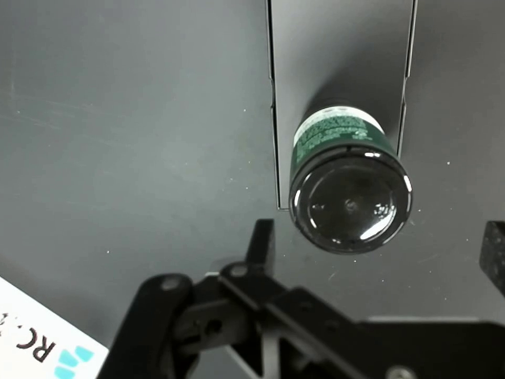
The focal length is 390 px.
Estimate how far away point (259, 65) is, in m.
0.351
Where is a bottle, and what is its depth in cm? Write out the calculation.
Pixel: (350, 207)
Edges: (291, 175), (409, 180)
Apparent span = √((409 − 291)² + (180 − 175)²) = 118 px
Real span ≈ 6.0 cm
Depth = focal length × real span / apparent span = 390 × 6.0 / 118 = 19.8 cm
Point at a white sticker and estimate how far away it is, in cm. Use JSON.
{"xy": [27, 345], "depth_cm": 44.5}
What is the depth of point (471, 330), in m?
0.094
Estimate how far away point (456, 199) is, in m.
0.418
